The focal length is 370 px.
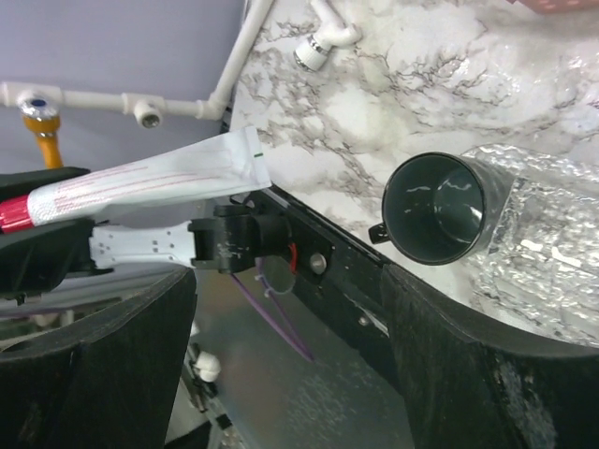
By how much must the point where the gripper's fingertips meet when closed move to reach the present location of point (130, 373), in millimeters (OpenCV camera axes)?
(-38, 18, -57)

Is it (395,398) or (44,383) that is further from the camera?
(395,398)

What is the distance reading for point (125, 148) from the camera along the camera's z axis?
2.116ft

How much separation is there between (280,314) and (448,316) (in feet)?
1.74

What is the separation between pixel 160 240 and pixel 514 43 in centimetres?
45.5

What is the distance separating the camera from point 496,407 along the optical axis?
61 mm

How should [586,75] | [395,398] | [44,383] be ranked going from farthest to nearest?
[395,398], [586,75], [44,383]

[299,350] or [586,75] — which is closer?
[586,75]

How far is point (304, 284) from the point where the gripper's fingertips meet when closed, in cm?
40.6

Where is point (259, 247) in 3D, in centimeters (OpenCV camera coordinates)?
(-5.9, 2.8, 51.1)

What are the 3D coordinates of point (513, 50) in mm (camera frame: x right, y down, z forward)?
(184, -154, 316)

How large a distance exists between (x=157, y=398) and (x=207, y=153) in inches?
6.20

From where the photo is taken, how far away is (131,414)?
0.303 ft

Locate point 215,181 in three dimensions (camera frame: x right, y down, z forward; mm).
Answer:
(-52, -27, 222)

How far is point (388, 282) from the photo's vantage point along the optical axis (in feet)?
0.44

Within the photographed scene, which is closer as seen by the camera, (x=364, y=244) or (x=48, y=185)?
(x=48, y=185)

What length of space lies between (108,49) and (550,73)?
58.1cm

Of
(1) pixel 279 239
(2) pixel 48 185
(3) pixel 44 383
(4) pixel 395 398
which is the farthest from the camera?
(1) pixel 279 239

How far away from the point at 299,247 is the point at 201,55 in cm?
38.8

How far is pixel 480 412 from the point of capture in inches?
2.64

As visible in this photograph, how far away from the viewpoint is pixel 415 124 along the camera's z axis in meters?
0.39

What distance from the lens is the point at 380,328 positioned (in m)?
0.45

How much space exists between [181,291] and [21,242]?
0.466ft

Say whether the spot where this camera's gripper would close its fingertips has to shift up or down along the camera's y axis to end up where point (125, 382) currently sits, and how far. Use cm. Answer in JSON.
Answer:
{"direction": "down", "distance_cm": 1.9}

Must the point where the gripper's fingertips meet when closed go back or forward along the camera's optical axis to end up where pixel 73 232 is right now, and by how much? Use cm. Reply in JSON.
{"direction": "forward", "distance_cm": 6.6}

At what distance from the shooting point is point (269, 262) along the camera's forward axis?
24.14 inches

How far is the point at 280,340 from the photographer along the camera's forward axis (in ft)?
2.00
